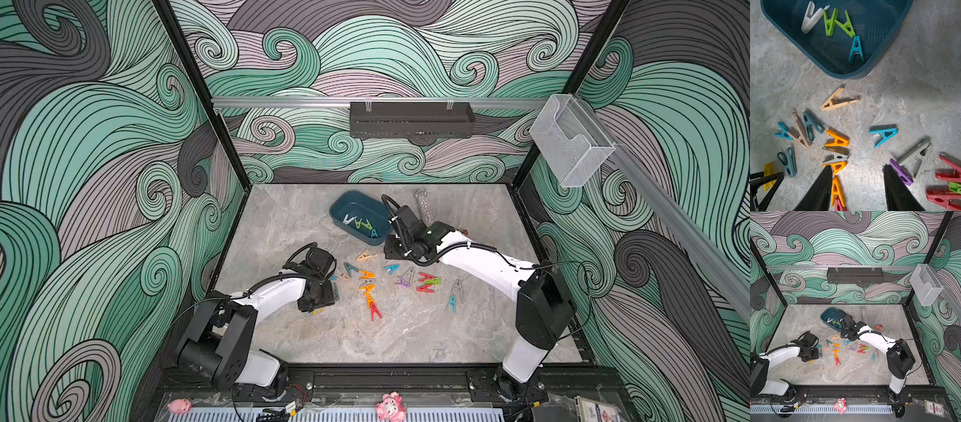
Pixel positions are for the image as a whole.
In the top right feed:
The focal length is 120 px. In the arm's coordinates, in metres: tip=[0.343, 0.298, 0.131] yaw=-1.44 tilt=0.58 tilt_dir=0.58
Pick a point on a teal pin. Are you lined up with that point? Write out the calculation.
Teal pin: at (856, 49)
Where the gripper would land: (873, 138)
Offset right in the image: about -0.030 m
Offset up in the image: about 0.151 m
Image right, in the arm's axes = (cos(yaw), sin(yaw)) = (cos(-1.44), sin(-1.44)) = (0.130, -0.991)
Image up, in the arm's axes = (-sin(yaw), cos(yaw)) = (0.991, 0.130)
Move = offset right * image right + offset up * image up = -0.030 * (0.130, -0.991) + 0.151 * (0.991, 0.130) = (0.146, 0.049) m
Goal = tip + move = (0.343, 0.298) + (0.146, 0.049) = (0.489, 0.347) m
Length of the move = sqrt(0.146^2 + 0.049^2) = 0.154 m
Lined up (within 0.02 m)? 0.154 >= 0.02, so no
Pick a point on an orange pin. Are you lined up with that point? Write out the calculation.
Orange pin: at (837, 190)
Where the gripper would land: (873, 138)
Offset right in the image: about -0.070 m
Offset up in the image: about -0.096 m
Image right, in the arm's axes = (cos(yaw), sin(yaw)) = (cos(-1.44), sin(-1.44)) = (0.130, -0.991)
Image up, in the arm's axes = (-sin(yaw), cos(yaw)) = (0.991, 0.130)
Move = offset right * image right + offset up * image up = -0.070 * (0.130, -0.991) + (-0.096) * (0.991, 0.130) = (-0.104, 0.057) m
Goal = tip + move = (0.343, 0.298) + (-0.104, 0.057) = (0.239, 0.355) m
Length of the move = sqrt((-0.104)^2 + 0.057^2) = 0.119 m
Lined up (within 0.02 m)? 0.119 >= 0.02, so no
